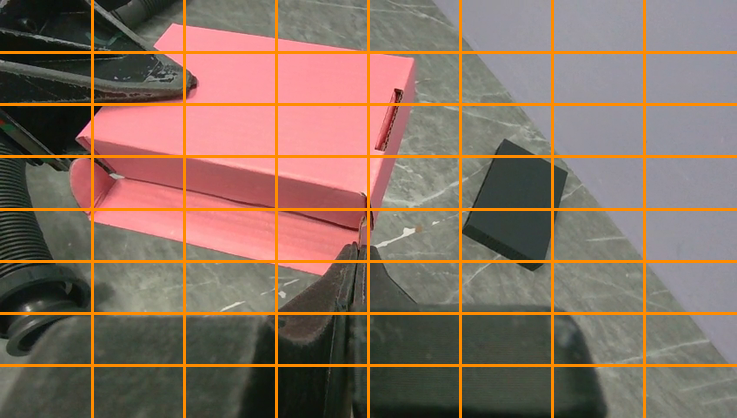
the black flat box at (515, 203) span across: 10 centimeters
